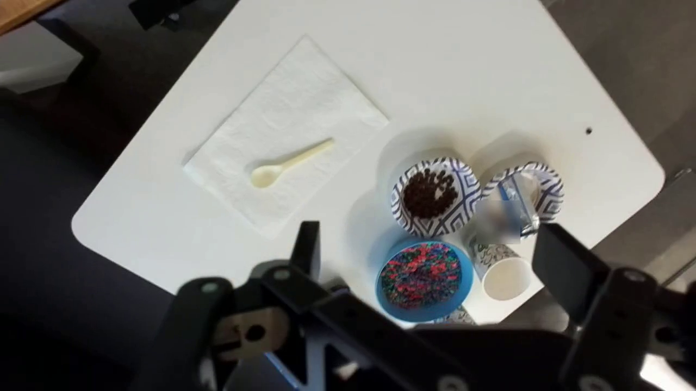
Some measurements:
how far away is the spoon handle from the camera in this shot
Measure in meters. Format: JSON
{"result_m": 0.630}
Estimate the paper towel's real width, not how big it looks in the image. Measure in meters. Format: JSON
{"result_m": 0.177}
What's the distance from my viewpoint to the paper towel, in meters? Format: JSON
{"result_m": 0.601}
Please tell me how long the paper towel is. Measure in meters. Format: JSON
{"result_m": 0.281}
